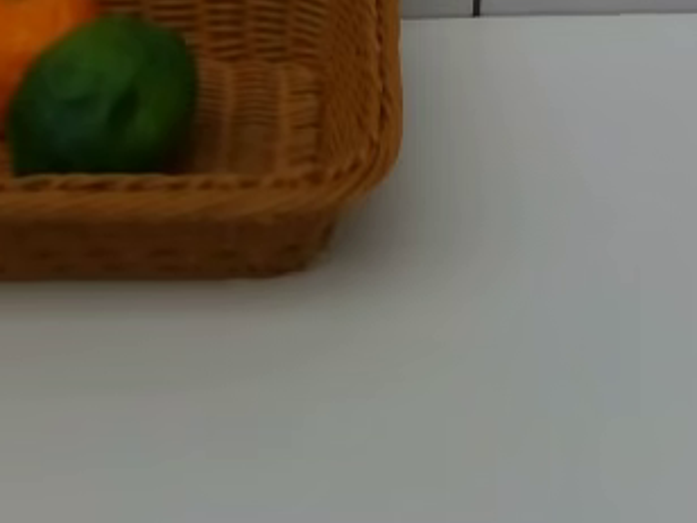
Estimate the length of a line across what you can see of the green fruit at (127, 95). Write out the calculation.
Physical span ≈ 7.0 cm
Endpoints: (14, 95), (195, 95)
Span in pixels = 195 − 14 = 181 px
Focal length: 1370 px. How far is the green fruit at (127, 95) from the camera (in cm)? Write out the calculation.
Distance = focal length × physical span / span in pixels = 1370 × 7.0 / 181 = 53.0 cm
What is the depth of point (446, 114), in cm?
62.5
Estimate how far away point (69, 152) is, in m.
0.525
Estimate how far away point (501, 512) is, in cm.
46.9
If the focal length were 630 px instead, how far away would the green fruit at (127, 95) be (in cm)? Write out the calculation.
Distance = focal length × physical span / span in pixels = 630 × 7.0 / 181 = 24.4 cm
